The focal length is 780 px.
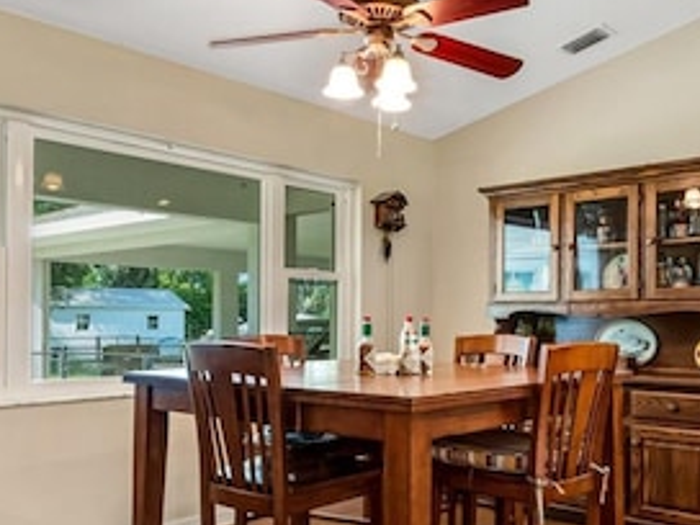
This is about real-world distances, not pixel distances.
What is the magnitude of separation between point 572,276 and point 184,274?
216cm

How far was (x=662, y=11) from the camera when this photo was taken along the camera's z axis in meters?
4.14

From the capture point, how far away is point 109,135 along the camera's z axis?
396 cm

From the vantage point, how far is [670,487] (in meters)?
3.71

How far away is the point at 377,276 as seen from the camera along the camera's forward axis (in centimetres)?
514

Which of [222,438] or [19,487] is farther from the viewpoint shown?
[19,487]

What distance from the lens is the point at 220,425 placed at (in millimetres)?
2520

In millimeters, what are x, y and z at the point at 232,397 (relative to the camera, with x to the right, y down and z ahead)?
(-350, 419, 2423)

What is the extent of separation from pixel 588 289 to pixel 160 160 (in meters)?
2.42

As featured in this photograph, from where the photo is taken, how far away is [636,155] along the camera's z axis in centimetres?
447

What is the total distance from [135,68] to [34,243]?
974 millimetres

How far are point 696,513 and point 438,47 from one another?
8.36ft

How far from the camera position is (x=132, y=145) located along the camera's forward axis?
13.3 ft

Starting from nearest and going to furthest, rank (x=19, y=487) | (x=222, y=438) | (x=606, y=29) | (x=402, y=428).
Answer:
(x=402, y=428), (x=222, y=438), (x=19, y=487), (x=606, y=29)

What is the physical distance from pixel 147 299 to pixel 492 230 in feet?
6.80

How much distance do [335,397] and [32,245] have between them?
81.7 inches

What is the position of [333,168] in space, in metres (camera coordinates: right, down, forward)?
(-0.08, -0.57, 4.89)

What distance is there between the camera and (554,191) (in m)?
4.46

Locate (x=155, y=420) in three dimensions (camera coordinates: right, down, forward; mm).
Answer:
(-705, 591, 2943)

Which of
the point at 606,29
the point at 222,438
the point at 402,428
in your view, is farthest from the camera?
the point at 606,29

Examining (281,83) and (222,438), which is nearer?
(222,438)

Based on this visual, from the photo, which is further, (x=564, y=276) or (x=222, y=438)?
(x=564, y=276)

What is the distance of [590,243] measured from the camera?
14.2ft
